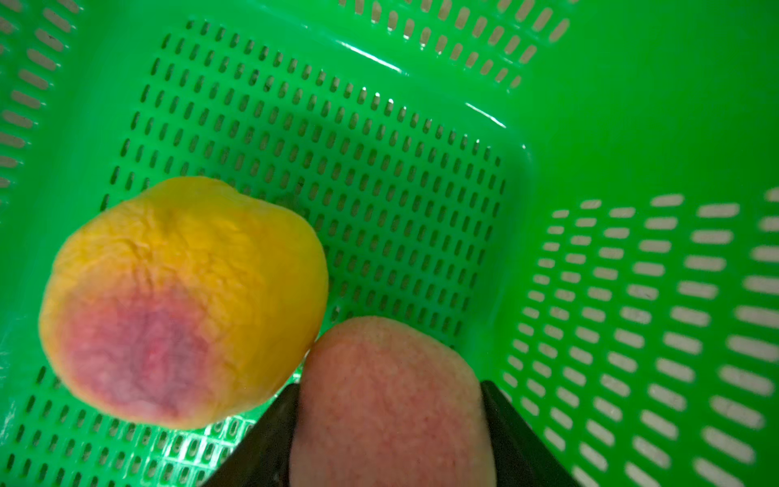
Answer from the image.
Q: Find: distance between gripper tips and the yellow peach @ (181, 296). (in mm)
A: 70 millimeters
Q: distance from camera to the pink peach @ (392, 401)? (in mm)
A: 66 millimeters
